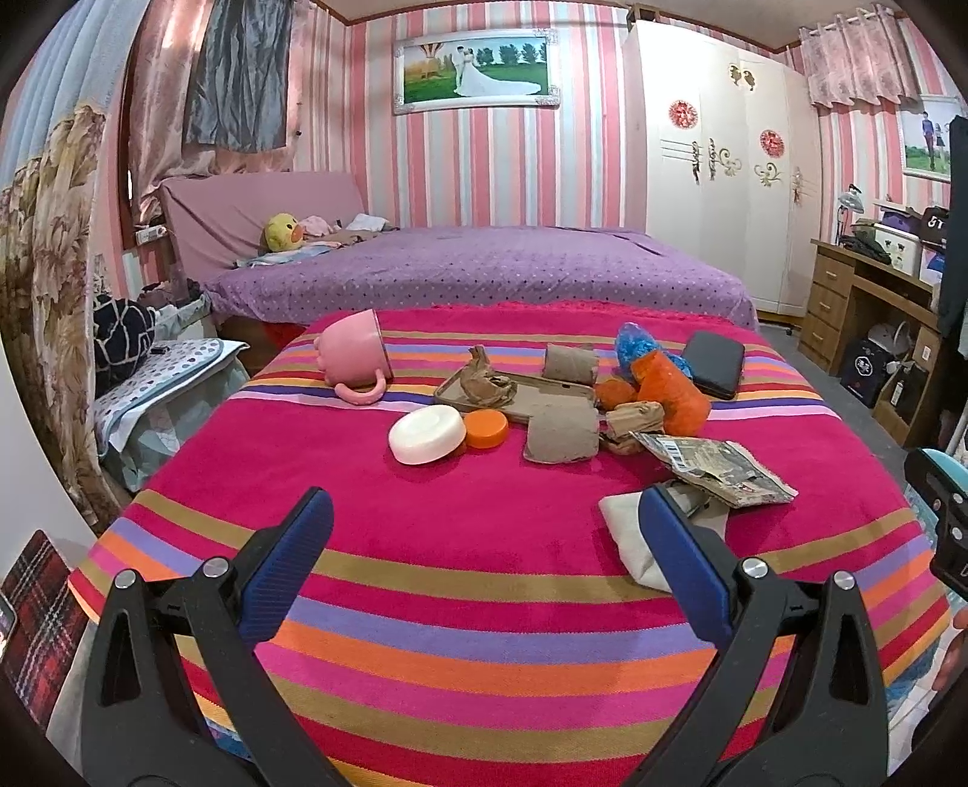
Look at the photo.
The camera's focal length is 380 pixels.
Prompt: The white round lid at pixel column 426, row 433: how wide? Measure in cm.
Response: 5.9 cm, roughly.

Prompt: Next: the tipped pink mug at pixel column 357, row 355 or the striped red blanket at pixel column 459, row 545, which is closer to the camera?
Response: That would be the striped red blanket.

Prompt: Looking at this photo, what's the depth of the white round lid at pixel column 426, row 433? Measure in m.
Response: 0.274 m, roughly.

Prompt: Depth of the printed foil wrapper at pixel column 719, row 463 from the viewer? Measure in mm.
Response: 241 mm.

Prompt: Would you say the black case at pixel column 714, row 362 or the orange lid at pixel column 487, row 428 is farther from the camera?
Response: The black case.

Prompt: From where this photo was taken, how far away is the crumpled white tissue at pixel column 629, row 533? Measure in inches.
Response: Roughly 7.3 in from the viewpoint.

